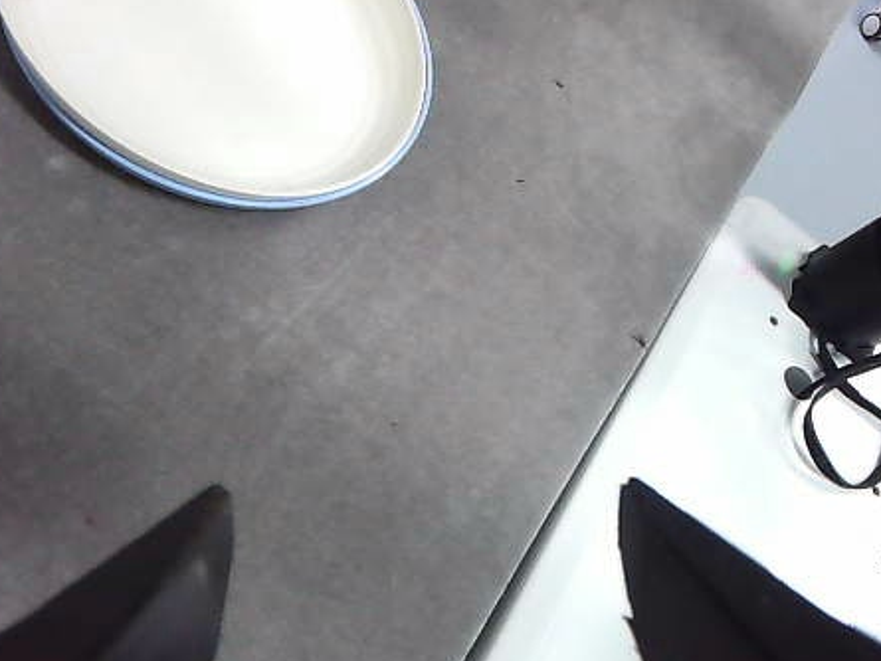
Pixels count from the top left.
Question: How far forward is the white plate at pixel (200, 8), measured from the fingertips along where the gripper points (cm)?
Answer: Around 34.9 cm forward.

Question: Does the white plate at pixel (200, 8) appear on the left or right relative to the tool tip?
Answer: The white plate at pixel (200, 8)? left.

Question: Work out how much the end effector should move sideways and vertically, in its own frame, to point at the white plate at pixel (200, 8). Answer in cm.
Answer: It's 11.1 cm left and 4.7 cm up in the gripper's frame.

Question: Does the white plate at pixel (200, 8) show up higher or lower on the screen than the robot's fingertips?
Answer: The white plate at pixel (200, 8) is higher in the image.

